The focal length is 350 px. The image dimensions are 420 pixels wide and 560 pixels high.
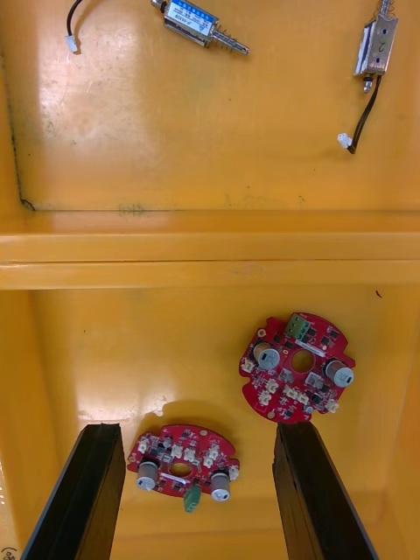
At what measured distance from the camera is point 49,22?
0.204 m

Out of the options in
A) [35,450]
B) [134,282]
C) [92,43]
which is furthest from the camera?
[35,450]

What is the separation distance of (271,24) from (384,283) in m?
0.172

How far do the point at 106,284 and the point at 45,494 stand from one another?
20.8 centimetres

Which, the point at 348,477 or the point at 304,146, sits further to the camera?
the point at 348,477

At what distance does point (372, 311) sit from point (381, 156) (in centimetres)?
11.7

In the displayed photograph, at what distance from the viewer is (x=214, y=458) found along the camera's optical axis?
28.4 centimetres

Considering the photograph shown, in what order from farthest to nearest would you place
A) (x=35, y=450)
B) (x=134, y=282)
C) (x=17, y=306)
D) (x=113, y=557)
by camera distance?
(x=113, y=557) → (x=35, y=450) → (x=17, y=306) → (x=134, y=282)

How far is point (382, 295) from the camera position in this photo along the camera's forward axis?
267 mm

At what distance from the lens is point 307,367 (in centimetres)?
27.6

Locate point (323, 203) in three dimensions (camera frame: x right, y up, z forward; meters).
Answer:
(0.087, 0.049, 0.244)

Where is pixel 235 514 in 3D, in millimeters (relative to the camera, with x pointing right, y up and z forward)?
(32, -229, 322)

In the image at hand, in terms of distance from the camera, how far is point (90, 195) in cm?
23.5

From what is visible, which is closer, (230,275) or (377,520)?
(230,275)

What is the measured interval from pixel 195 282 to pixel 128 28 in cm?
16.1

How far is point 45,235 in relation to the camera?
6.99 inches

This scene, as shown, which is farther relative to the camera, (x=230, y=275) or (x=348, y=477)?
(x=348, y=477)

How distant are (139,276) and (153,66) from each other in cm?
13.4

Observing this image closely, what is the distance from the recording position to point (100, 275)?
18.5cm

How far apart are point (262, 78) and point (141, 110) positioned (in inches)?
3.19

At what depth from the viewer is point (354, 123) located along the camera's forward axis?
0.755 feet

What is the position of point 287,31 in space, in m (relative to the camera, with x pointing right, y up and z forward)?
(0.054, 0.150, 0.213)

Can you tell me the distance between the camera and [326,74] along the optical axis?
0.221 m
